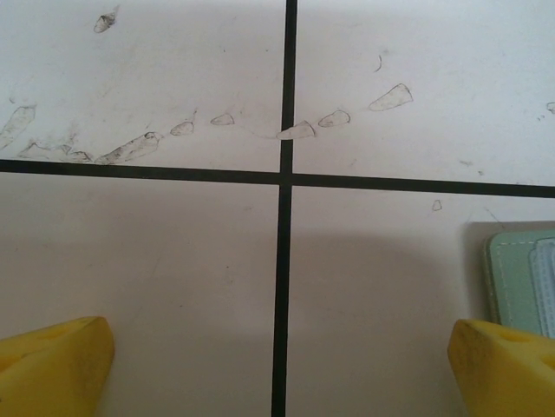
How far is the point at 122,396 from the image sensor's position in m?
0.09

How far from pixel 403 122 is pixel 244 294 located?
2.94 inches

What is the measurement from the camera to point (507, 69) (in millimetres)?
118

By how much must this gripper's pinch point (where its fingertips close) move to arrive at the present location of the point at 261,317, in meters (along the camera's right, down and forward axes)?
(-0.006, -0.003, 0.005)

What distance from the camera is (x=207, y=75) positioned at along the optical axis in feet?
0.37

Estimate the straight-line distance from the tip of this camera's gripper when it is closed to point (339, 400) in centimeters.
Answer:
2.5

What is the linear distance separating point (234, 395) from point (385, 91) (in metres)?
0.10

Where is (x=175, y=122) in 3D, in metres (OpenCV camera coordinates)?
(-0.032, -0.028, 0.109)

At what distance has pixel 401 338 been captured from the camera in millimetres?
99

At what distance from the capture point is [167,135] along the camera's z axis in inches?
4.25

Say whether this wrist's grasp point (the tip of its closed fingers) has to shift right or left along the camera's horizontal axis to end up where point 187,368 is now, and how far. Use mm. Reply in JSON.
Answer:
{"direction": "left", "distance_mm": 26}

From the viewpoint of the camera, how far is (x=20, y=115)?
0.11 m

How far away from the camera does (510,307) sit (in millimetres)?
102

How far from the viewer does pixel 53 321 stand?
0.10 meters

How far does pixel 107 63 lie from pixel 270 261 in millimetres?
83

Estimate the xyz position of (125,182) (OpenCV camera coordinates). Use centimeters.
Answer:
(-4.6, -0.9, 10.5)

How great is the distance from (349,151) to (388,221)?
1.00 inches

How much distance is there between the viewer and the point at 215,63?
0.372 feet

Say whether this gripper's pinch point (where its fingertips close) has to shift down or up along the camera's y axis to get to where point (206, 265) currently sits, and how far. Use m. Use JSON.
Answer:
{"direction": "up", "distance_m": 0.018}

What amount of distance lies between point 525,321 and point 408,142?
0.06 meters

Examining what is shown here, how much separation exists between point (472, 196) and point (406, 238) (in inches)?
1.03

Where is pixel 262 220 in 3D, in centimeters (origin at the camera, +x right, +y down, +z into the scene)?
(-0.4, 0.3, 10.4)
